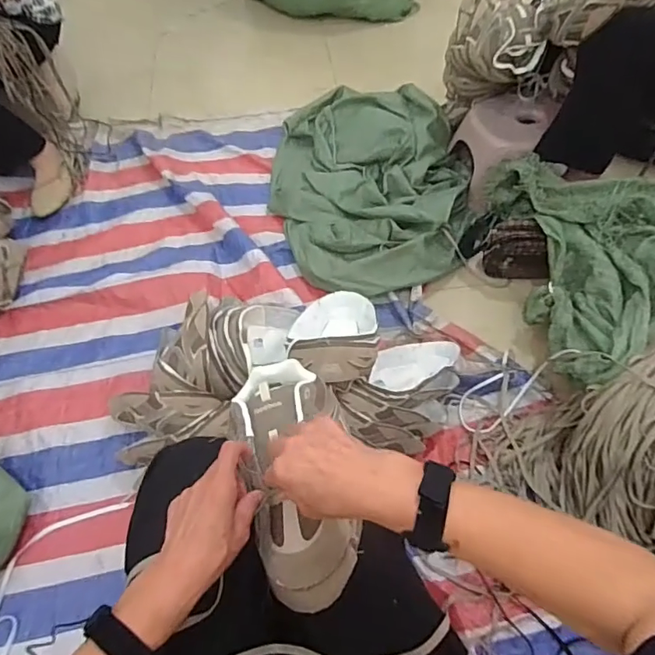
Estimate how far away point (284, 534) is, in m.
0.49
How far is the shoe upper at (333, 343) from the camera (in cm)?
91.0
